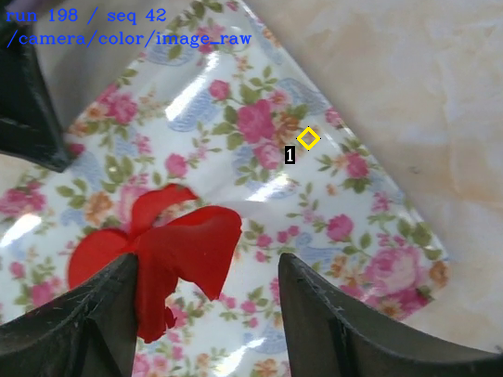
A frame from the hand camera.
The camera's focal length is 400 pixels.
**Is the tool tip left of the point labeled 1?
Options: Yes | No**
Yes

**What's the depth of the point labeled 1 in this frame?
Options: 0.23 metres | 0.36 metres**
0.23 metres

